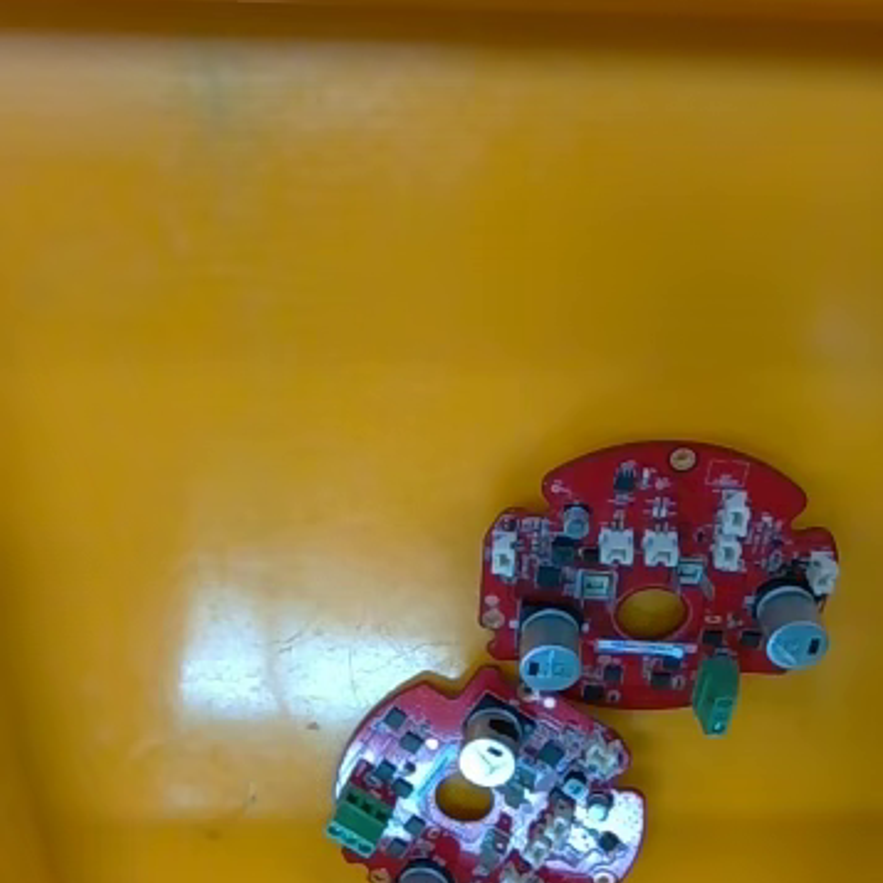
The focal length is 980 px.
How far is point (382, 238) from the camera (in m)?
0.219
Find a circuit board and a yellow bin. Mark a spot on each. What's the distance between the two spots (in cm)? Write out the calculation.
Circuit board: pixel (557, 834), depth ≈ 28.5 cm
Yellow bin: pixel (332, 152), depth ≈ 21.1 cm
Difference across the image ≈ 18.2 cm
Depth difference = 28.5 - 21.1 = 7.4 cm
Distance = √(difference across the image² + depth difference²) = √(18.2² + 7.4²) = 19.6 cm
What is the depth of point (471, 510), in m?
0.250
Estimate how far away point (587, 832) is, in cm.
28.5
